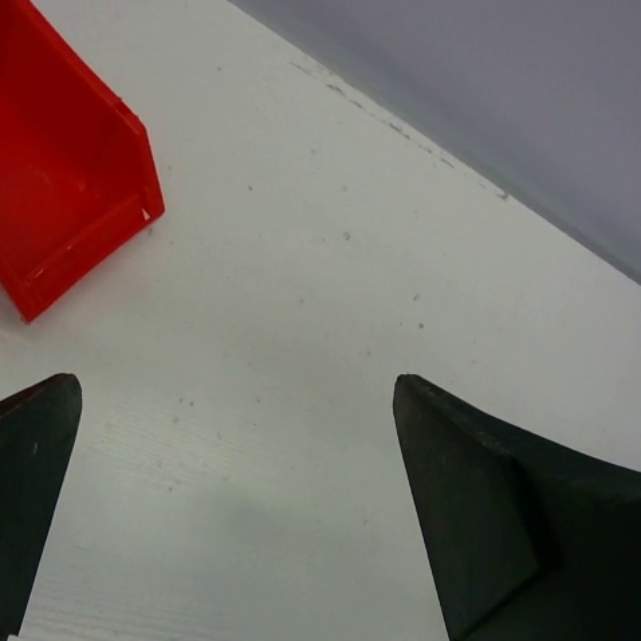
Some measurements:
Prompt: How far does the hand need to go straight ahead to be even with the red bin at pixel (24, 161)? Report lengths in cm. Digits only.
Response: 23.0

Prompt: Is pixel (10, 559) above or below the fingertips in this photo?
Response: below

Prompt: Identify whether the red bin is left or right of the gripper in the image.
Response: left

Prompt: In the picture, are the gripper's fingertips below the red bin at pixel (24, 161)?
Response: yes

